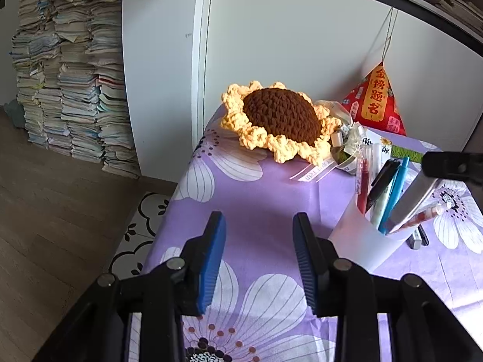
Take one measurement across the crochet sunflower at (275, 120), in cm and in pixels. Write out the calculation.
Real size ≈ 19.6 cm
Endpoints: (221, 96), (330, 145)
Apparent size = √((330 - 221)² + (145 - 96)²) = 120 px
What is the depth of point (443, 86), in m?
0.62
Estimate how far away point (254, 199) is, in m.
0.31
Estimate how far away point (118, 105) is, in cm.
79.0
